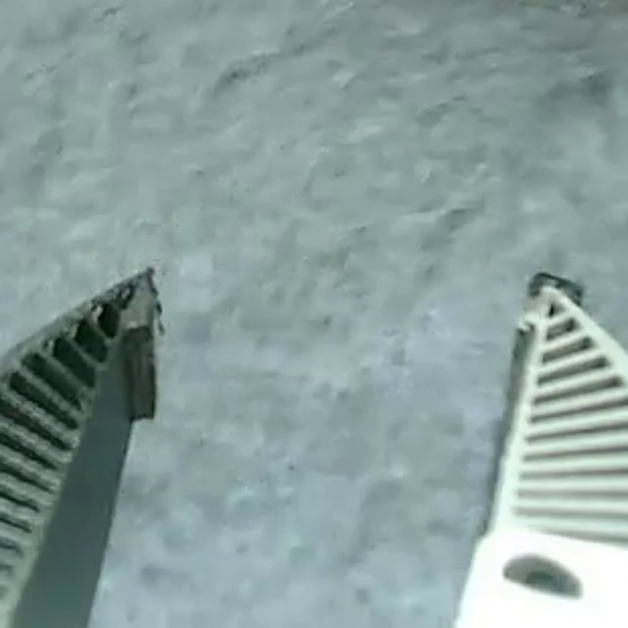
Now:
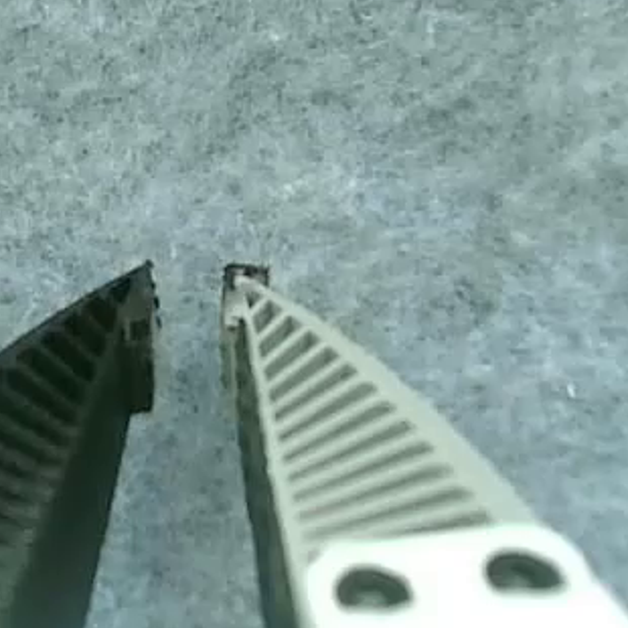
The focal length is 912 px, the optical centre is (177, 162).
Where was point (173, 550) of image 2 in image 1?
out of view
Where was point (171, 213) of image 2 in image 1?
[306, 615]
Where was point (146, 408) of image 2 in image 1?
on the gripper
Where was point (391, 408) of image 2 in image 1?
on the gripper
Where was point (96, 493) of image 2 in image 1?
on the gripper
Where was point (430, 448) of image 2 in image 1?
on the gripper
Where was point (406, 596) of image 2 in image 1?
on the gripper
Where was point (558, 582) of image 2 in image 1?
on the gripper
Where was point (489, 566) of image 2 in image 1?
on the gripper
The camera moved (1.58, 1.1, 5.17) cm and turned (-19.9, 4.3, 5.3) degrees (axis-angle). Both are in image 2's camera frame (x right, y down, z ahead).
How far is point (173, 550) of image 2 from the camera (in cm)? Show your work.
Same point in image 1: out of view, so can't triangulate
Depth: about 13.4 cm
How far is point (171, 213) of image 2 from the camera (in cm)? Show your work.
Same point in image 1: (306, 615)
Lens distortion: small
Without the rotation = (306, 615) rotated by (19.9, -4.3, -5.3) degrees = (250, 255)
Shift in x = 250 - 171 = 79 px
Pixels from centre = 250 - 177 = 73 px
Depth = (focal length * move right - pixels from centre * move ahead) / shift = (912 * 1.58 - 73 * 5.17) / 79 = (1440.96 - 377.41) / 79 = 1063.55 / 79 = 13.5 cm
